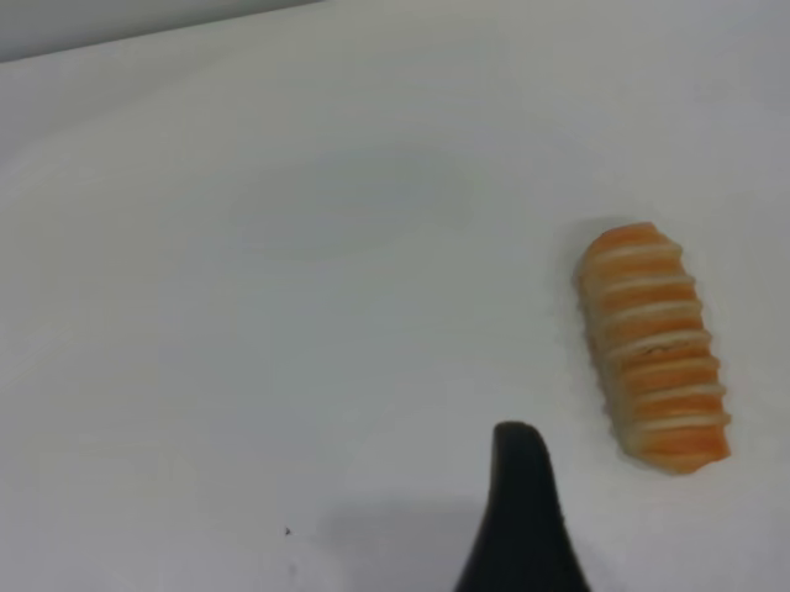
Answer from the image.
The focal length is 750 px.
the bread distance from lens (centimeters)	42.4
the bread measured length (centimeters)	14.6
